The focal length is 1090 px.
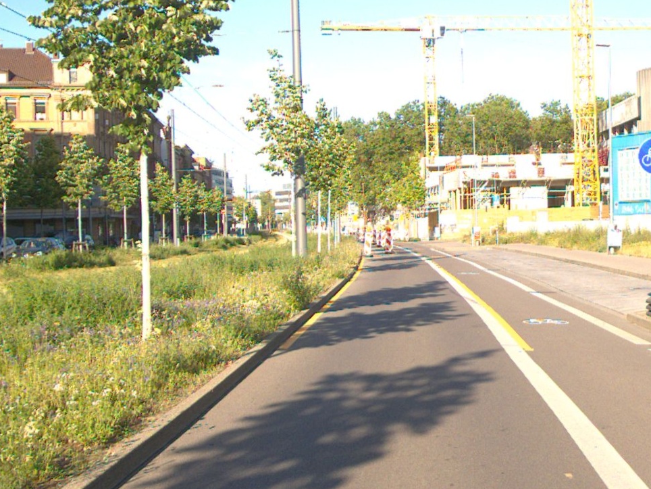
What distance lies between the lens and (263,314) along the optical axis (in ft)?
51.9

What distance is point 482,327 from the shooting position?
16.8 metres

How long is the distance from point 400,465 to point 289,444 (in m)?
0.96

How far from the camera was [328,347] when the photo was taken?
45.6 ft

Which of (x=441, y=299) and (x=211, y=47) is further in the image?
(x=441, y=299)

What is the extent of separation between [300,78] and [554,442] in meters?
28.0

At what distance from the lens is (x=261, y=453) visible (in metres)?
7.53

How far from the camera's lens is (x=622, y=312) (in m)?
19.3

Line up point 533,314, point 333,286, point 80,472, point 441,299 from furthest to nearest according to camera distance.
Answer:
point 333,286
point 441,299
point 533,314
point 80,472

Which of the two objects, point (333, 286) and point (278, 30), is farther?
point (278, 30)

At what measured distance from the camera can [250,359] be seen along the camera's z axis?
1204cm

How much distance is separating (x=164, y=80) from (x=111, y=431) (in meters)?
6.79

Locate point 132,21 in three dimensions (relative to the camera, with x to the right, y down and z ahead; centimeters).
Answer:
(-231, -256, 1347)

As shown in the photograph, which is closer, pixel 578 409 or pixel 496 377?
pixel 578 409

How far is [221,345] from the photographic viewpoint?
42.1 feet

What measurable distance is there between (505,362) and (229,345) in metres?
3.14

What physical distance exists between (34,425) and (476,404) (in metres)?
3.83

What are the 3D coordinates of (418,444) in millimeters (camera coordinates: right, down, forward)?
(655, 1342, 7688)

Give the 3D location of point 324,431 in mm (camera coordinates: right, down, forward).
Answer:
(-2, 1328, 8213)

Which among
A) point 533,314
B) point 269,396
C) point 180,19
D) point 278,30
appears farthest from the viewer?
point 278,30

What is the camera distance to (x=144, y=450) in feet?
24.1

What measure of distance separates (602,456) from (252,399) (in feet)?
12.4

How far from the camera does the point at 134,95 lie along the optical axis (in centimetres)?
1344
